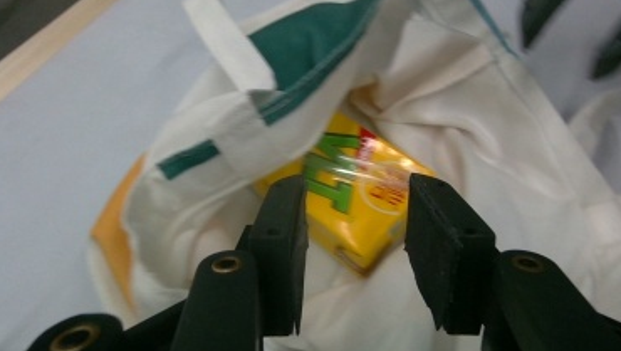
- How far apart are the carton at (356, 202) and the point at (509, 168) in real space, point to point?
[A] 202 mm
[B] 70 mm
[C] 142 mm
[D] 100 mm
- D
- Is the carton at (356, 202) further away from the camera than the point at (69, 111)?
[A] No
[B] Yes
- A
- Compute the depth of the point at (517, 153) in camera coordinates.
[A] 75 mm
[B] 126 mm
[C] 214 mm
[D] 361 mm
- C
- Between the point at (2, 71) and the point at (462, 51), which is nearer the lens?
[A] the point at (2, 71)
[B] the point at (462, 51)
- B
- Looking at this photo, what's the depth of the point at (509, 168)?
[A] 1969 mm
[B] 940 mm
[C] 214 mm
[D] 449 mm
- C
